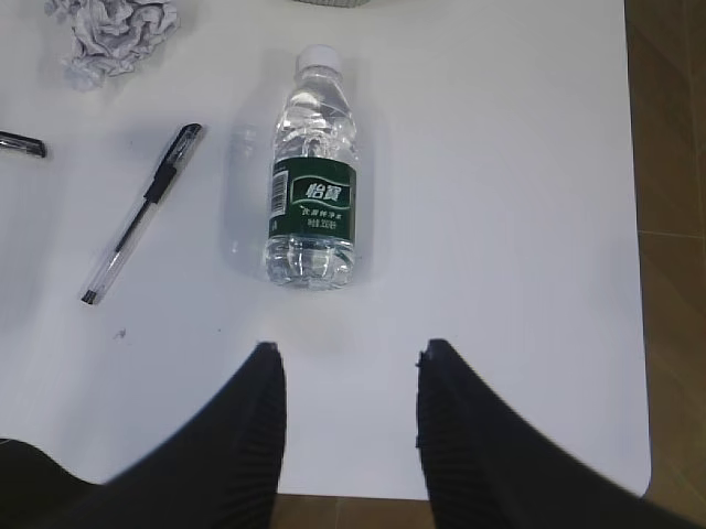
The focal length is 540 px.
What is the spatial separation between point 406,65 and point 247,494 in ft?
1.385

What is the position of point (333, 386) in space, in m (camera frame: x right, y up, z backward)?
(-0.016, -0.102, -0.388)

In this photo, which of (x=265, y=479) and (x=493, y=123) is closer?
(x=265, y=479)

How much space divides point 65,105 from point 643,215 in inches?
46.04

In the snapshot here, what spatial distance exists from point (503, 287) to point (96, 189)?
31.3 centimetres

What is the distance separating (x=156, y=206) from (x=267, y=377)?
333 mm

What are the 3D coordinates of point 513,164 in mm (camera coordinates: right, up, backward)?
(130, 65, -445)

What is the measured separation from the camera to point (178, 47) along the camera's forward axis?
431 mm

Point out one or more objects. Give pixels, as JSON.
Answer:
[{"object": "water bottle", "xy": [314, 177]}]

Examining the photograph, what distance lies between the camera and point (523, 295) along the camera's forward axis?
420 mm

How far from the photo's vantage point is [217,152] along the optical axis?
416 millimetres

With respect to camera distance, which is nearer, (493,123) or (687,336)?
(493,123)

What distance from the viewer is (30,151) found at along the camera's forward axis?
0.390 m

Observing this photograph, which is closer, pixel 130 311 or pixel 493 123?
pixel 130 311

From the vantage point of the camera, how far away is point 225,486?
6.8 cm

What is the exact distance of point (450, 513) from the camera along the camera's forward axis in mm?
92

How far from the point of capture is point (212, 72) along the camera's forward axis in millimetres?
430

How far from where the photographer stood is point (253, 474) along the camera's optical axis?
8.5 centimetres
